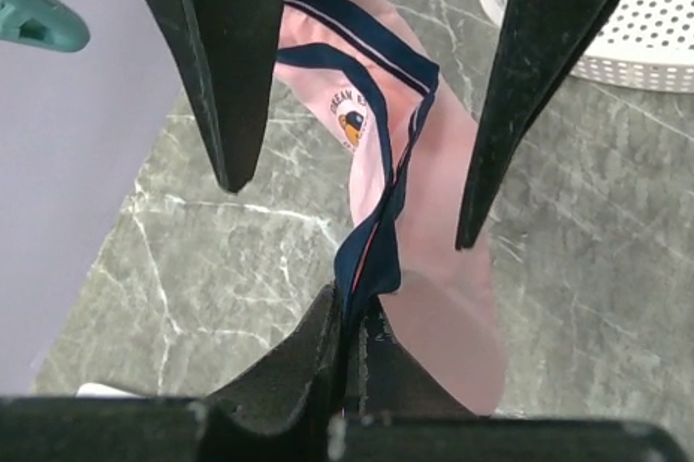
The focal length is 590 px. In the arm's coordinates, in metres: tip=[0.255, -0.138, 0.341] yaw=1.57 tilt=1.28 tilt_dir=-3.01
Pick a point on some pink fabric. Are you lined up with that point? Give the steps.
Pink fabric: at (441, 311)
Going straight down, the gripper lands at: (544, 408)
Offset right in the image ≈ 0.010 m (as if seen from straight overhead; perspective puts the point's pixel left of the landing spot)
Offset up in the image ≈ 0.007 m
Image right, in the arm's axes = (cos(yaw), sin(yaw)) = (cos(1.57), sin(1.57)) = (0.001, 1.000)
Image up, in the arm's axes = (-sin(yaw), cos(yaw)) = (-1.000, 0.001)
Move = offset right × image right + offset up × image up = 0.010 × (0.001, 1.000) + 0.007 × (-1.000, 0.001) = (-0.007, 0.010) m
Goal = tip + move = (0.255, -0.138) + (-0.007, 0.010) = (0.248, -0.128) m
Length of the move = √((-0.007)² + 0.010²) = 0.012 m
Lined up (within 0.02 m)? 0.012 < 0.02, so yes
